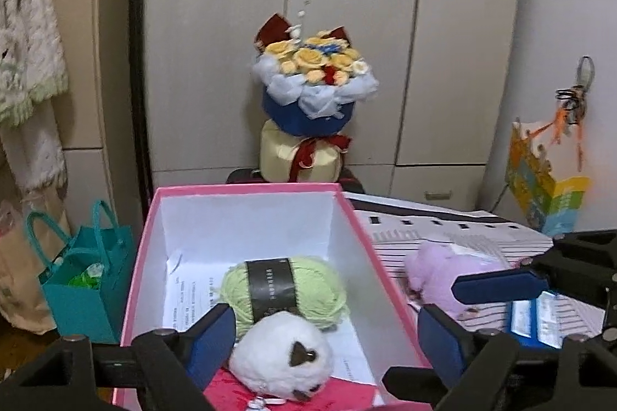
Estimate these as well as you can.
### Could the robot's hand less easily wrap fully around the plush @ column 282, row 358 than around the flower bouquet?
no

### If a gripper can open just wide enough to grasp the plush, can it open wide enough to grasp the flower bouquet?
no

